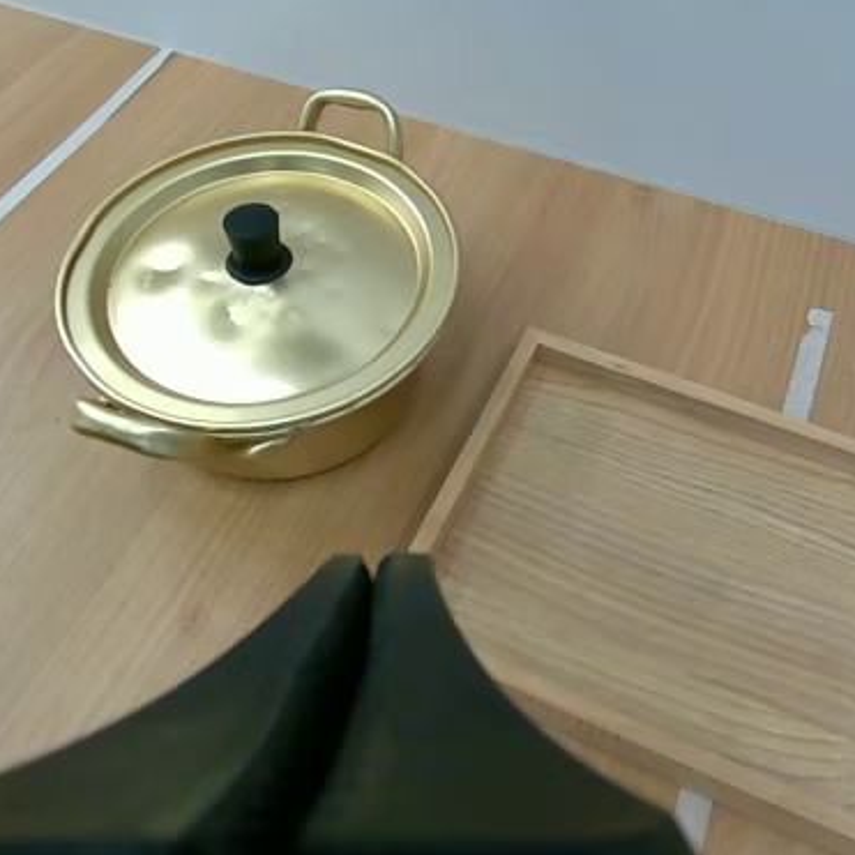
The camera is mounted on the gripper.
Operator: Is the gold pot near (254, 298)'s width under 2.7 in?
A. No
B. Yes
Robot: A
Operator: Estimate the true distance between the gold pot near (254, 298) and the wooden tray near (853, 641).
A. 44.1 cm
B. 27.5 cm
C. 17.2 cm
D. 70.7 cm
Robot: B
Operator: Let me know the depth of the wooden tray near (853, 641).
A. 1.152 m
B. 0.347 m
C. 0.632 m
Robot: B
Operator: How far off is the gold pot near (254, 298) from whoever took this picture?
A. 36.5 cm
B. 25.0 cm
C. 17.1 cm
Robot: A
